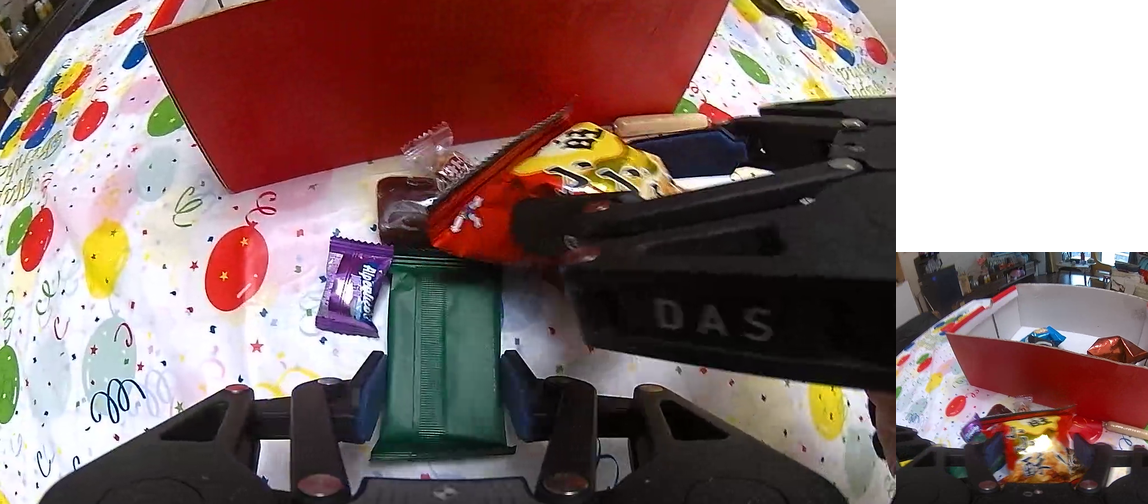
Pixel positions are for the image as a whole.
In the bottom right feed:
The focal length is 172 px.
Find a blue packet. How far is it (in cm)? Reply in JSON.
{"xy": [1045, 336], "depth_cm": 28.7}
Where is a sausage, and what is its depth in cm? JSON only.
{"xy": [1133, 431], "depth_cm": 19.4}
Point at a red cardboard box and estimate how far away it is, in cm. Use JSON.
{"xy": [1065, 377], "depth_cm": 17.4}
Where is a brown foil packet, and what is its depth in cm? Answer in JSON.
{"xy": [1116, 349], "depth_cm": 22.5}
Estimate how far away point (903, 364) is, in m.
0.365
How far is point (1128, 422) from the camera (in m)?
0.199
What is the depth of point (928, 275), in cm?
146.3
